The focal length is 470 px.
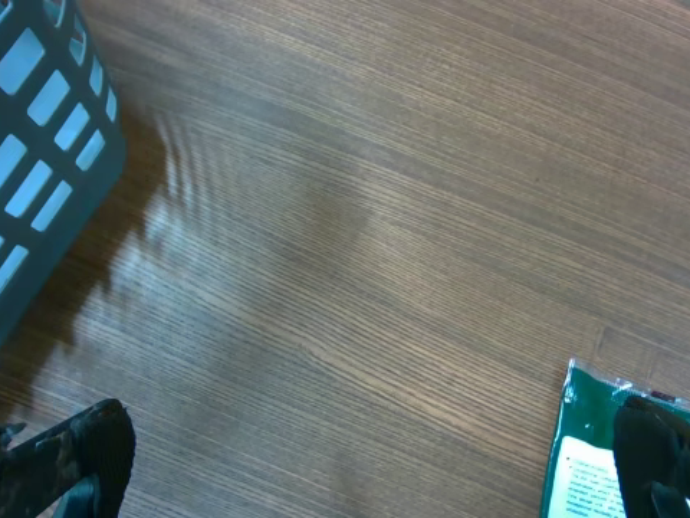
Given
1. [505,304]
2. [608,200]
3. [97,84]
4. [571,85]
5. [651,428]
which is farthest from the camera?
[571,85]

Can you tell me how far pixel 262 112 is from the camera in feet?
1.023

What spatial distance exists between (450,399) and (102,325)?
7.93 inches

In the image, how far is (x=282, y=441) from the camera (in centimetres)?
25.6

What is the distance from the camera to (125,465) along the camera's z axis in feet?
0.305

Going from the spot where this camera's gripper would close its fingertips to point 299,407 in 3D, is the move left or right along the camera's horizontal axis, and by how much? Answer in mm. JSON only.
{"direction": "left", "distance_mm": 30}

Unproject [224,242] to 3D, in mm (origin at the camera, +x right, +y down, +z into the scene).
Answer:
(-72, -10, 286)

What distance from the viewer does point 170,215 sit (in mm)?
290

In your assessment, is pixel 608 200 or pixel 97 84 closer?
pixel 97 84

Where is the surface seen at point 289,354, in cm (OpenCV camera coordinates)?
(-3.1, 5.5, 26.9)

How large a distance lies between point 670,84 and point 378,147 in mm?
231

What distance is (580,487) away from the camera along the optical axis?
9.79 inches

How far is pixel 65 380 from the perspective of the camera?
0.858 ft

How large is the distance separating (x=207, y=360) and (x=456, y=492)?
156 mm

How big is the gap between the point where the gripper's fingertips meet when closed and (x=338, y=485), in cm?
17.9

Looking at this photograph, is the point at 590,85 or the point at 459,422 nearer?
the point at 459,422

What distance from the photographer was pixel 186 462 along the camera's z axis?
252 mm

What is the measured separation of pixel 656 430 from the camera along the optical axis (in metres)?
0.078

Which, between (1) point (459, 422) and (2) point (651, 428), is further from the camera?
(1) point (459, 422)

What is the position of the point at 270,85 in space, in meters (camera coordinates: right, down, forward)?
(-0.049, -0.117, 0.318)

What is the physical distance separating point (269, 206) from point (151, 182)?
7.4 centimetres

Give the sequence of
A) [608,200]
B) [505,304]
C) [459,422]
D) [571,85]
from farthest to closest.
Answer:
[571,85] > [608,200] > [505,304] > [459,422]

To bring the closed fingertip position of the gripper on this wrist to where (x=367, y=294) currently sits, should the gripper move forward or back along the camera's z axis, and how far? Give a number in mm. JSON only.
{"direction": "forward", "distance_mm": 185}

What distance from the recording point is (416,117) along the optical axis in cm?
31.6

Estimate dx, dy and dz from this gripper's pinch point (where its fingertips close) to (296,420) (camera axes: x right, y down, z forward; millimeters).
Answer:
(-32, 55, 164)

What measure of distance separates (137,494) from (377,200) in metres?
0.210

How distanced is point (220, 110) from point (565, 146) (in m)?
0.235
